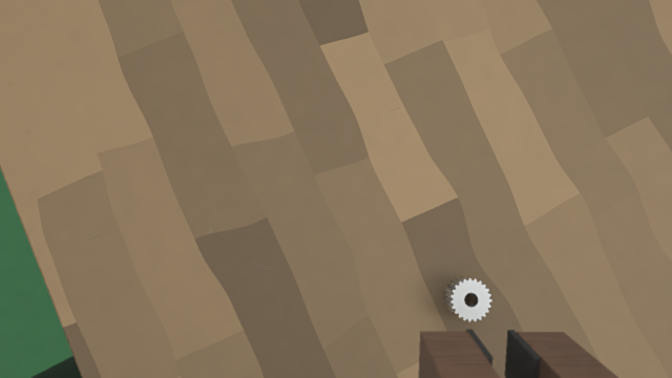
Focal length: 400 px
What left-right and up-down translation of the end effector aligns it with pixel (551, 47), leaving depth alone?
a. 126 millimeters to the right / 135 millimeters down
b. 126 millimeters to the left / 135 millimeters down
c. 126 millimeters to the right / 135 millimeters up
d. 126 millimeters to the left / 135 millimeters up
c
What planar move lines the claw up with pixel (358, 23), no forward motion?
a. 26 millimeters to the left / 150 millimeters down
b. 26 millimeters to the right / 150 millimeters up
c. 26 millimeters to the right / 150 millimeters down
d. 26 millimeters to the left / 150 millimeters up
d
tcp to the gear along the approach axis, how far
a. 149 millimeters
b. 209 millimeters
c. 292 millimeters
a
